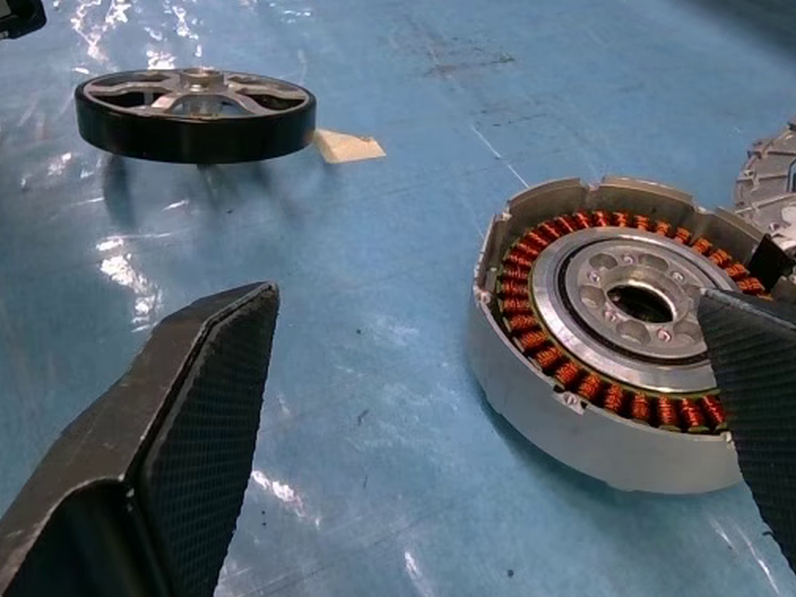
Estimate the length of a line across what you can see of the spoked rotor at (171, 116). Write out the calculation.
Physical size: about 7.5 cm
Edge pixels: (78, 116), (316, 116)
Size in the image = 316 - 78 = 238 px
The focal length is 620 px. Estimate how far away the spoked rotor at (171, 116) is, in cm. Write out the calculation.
Depth = focal length * physical size / size in the image = 620 * 7.5 / 238 = 19.5 cm
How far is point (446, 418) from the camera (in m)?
0.160
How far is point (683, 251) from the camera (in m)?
0.171
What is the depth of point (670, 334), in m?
0.149
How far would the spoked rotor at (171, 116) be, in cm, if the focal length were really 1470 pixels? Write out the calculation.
Depth = focal length * physical size / size in the image = 1470 * 7.5 / 238 = 46.3 cm
